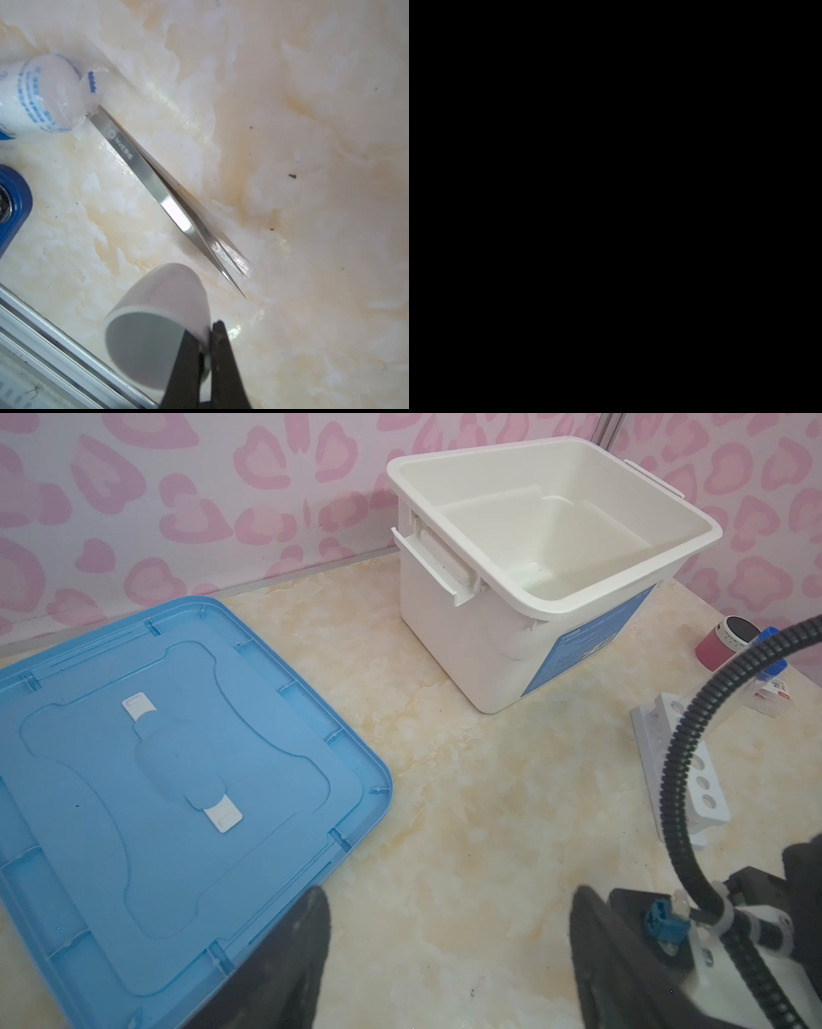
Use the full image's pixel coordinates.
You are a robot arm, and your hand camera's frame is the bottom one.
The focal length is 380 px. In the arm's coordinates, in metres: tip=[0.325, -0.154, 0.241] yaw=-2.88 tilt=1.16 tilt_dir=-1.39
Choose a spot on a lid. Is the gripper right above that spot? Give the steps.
Lid: pixel (156, 764)
Where the gripper would land: (384, 986)
Offset right in the picture ≈ -0.211 m
Offset up in the picture ≈ 0.144 m
Picture right, in the arm's axes = (cos(yaw), sin(yaw)) = (cos(-2.88), sin(-2.88)) = (-0.966, -0.259)
Picture up, in the arm's axes = (-sin(yaw), cos(yaw)) = (0.259, -0.966)
Move = offset right × picture right + offset up × picture up = -0.211 × (-0.966, -0.259) + 0.144 × (0.259, -0.966) = (0.241, -0.084) m
New position = tip + move = (0.325, -0.154) + (0.241, -0.084) = (0.566, -0.238) m
Distance to move = √(0.241² + (-0.084)²) = 0.255 m
Lined up (within 0.02 m)? 0.255 ≥ 0.02, so no
